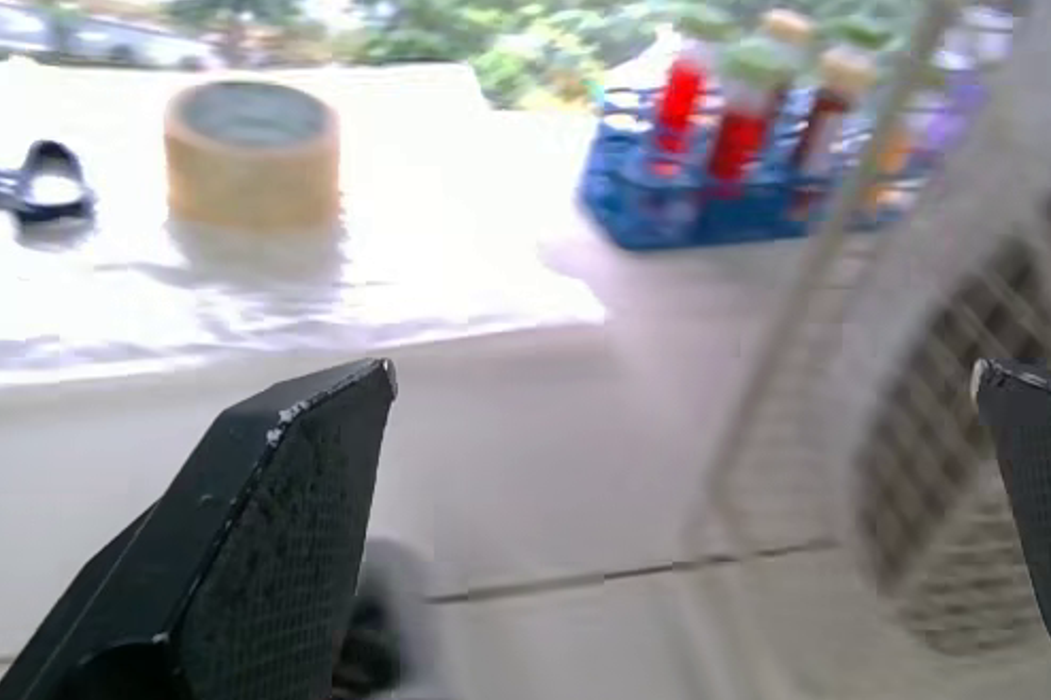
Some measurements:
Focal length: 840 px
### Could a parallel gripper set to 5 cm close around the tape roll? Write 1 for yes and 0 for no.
0

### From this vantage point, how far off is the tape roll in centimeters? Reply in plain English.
Maybe 39.4 cm.

